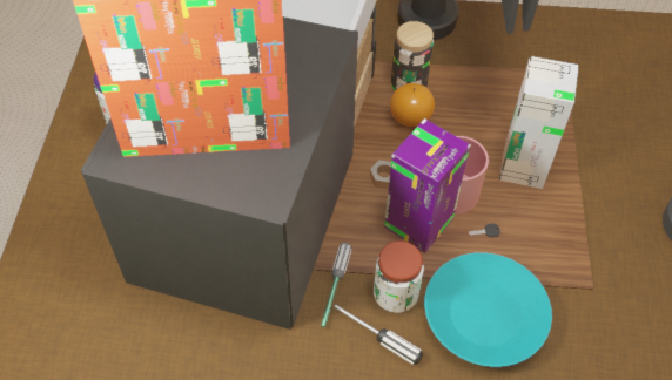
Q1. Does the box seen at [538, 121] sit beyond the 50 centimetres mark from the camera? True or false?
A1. true

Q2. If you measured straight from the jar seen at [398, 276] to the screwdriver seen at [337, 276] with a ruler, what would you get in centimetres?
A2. 12.5

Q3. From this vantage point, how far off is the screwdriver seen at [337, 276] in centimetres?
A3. 122.6

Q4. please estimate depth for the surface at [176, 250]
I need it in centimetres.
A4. 109.5

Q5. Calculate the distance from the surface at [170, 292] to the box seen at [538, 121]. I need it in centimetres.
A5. 57.2

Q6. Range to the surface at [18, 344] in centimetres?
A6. 117.8

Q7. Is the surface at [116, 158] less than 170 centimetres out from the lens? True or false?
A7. true

